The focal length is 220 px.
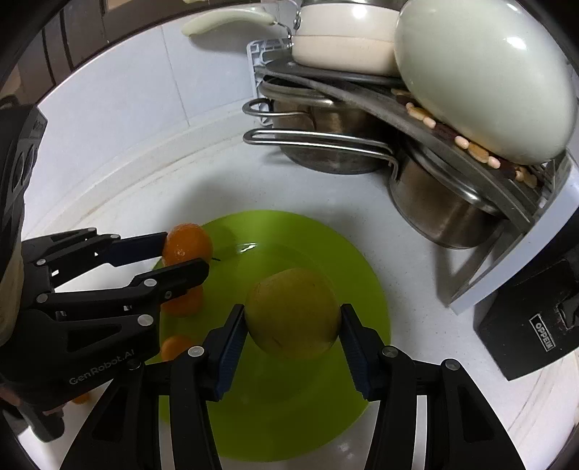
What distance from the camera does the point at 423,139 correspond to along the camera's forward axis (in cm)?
11.6

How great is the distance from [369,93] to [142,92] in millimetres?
321

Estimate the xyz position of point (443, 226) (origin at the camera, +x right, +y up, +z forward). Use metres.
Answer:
(0.153, 0.022, 0.189)

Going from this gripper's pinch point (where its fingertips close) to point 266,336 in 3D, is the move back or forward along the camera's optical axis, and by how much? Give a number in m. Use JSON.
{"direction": "back", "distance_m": 0.037}

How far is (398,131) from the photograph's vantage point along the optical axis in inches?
7.89

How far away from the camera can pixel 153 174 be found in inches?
12.56

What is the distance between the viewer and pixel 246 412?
13.1cm

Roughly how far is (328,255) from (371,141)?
5.13 inches

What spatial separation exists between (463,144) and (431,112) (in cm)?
3.3

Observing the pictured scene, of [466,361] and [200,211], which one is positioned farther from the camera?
[200,211]

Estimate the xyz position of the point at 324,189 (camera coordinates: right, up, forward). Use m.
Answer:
(0.039, 0.071, 0.263)

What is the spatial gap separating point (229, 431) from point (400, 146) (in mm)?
297

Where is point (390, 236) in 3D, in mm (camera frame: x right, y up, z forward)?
(103, 12, 220)

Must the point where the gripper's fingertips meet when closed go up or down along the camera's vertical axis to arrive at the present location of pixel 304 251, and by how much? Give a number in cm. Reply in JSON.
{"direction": "up", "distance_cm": 3.4}

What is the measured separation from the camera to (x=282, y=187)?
0.269 meters

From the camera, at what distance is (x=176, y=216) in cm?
25.5

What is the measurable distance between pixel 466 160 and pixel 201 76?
36.6 cm

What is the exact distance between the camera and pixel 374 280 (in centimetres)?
17.0

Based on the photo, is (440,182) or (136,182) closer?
(440,182)

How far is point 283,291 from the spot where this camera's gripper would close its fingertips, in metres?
0.037

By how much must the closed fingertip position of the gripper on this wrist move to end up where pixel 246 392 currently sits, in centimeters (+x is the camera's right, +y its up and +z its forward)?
(-3.6, -7.3, 1.3)

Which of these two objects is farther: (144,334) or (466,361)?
(466,361)

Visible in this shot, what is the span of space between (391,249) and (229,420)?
0.212m

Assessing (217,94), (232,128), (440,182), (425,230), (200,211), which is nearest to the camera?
(440,182)

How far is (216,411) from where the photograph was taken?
12.9cm

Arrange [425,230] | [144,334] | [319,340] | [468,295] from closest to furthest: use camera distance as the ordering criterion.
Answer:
1. [144,334]
2. [319,340]
3. [468,295]
4. [425,230]

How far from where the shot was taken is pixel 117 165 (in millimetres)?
273
